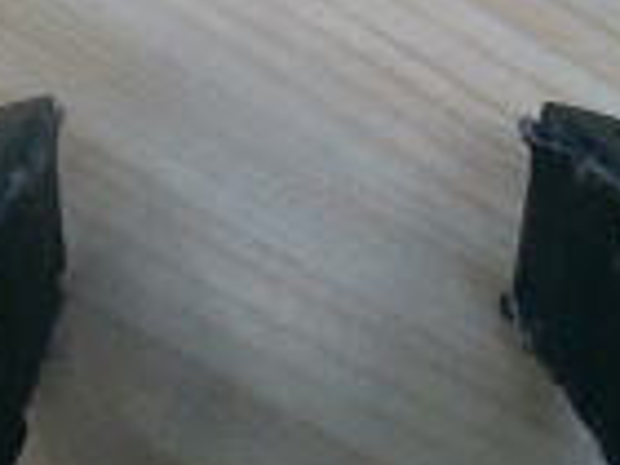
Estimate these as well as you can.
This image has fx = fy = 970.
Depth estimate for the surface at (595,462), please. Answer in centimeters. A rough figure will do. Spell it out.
Eleven centimetres
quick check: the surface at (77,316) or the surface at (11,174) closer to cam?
The surface at (11,174)
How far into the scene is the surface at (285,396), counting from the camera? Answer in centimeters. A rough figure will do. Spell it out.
Eleven centimetres
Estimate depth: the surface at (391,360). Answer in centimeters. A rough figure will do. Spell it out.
Eleven centimetres
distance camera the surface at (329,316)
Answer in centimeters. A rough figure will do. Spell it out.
Eleven centimetres
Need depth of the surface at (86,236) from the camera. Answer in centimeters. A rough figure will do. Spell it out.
Eleven centimetres
